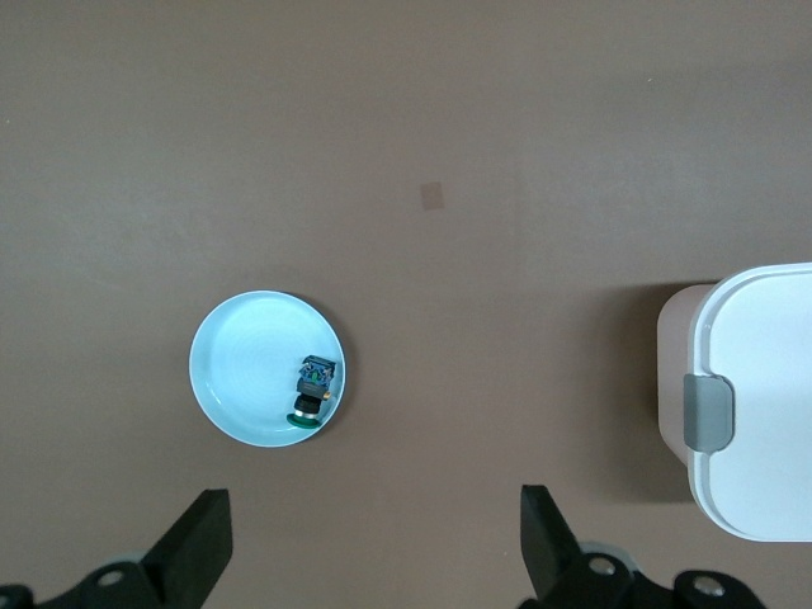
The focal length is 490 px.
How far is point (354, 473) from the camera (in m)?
0.593
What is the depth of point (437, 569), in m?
0.598
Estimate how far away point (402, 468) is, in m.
0.588
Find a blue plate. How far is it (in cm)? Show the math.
Position in the image: (251, 343)
Endpoints: (267, 291), (267, 445)
Apparent size = 445 - 291 = 154 px
Real size ~ 18.3 cm
Depth = focal length * real size / apparent size = 490 * 18.3 / 154 = 58.2 cm
